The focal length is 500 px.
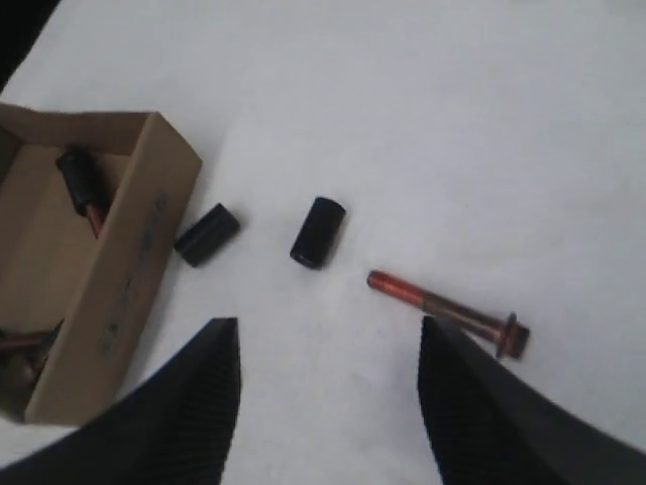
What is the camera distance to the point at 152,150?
0.749 feet

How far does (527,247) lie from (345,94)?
12.1cm

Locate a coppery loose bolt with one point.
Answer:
(443, 312)

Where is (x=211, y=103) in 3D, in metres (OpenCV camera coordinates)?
(-0.064, -0.067, 0.286)

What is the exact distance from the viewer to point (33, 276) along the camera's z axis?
267mm

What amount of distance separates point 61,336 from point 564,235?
20.9 cm

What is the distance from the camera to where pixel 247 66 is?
0.950 ft

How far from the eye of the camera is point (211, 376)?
0.094 metres

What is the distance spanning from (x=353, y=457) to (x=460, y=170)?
0.135 m

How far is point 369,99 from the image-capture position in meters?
0.263

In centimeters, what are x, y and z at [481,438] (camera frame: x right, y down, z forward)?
(2.5, 3.4, 7.9)

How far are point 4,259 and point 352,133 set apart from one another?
0.662 feet

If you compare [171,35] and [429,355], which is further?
[171,35]

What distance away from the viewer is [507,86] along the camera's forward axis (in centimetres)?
24.8

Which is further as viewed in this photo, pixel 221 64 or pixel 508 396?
pixel 221 64

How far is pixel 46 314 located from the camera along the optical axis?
255 mm

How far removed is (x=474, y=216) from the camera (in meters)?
0.228

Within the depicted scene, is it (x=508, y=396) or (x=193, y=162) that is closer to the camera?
(x=508, y=396)
